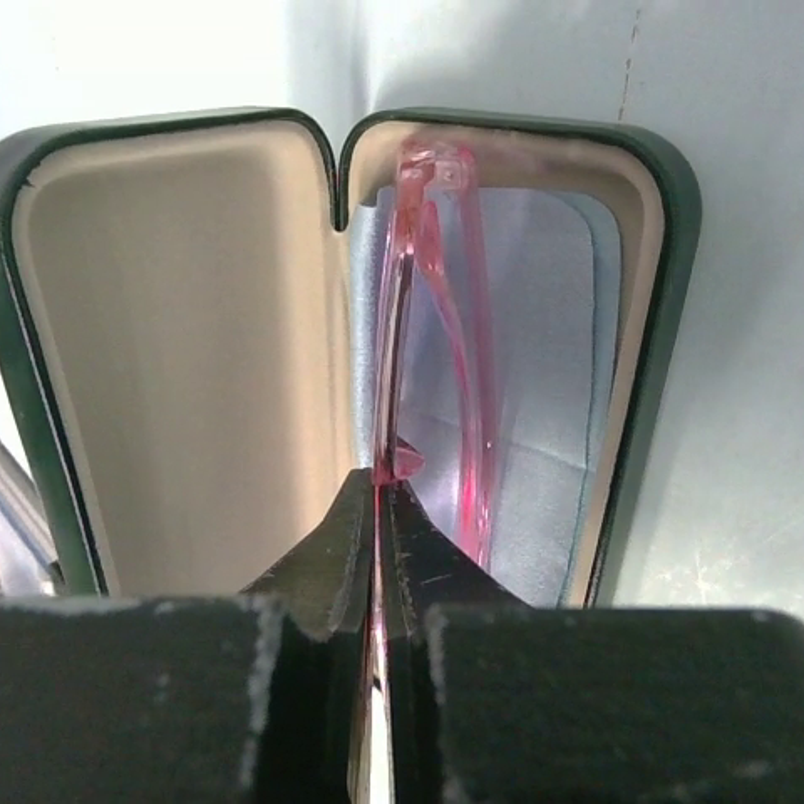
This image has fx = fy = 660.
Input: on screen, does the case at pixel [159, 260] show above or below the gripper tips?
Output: above
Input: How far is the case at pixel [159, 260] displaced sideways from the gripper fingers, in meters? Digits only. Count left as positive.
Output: +0.037
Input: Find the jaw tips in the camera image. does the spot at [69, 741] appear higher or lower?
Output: lower
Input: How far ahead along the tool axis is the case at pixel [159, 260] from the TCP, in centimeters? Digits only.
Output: 0.8
